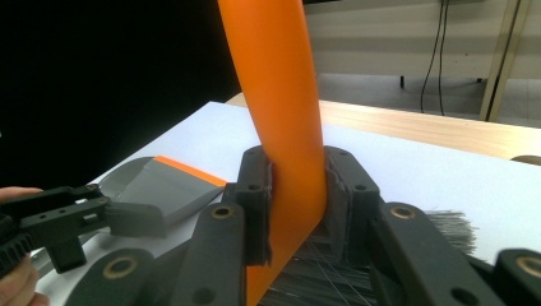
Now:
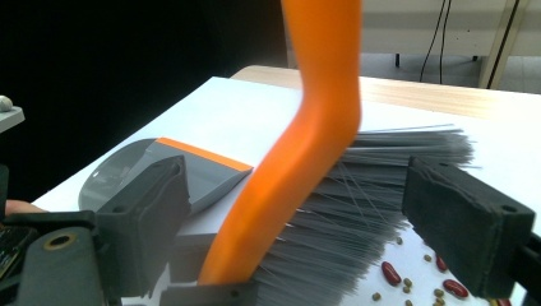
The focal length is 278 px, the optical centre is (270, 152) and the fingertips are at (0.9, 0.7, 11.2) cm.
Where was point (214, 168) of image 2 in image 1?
[196, 183]
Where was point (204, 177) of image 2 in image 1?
[186, 190]
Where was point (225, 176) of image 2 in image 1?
[203, 190]
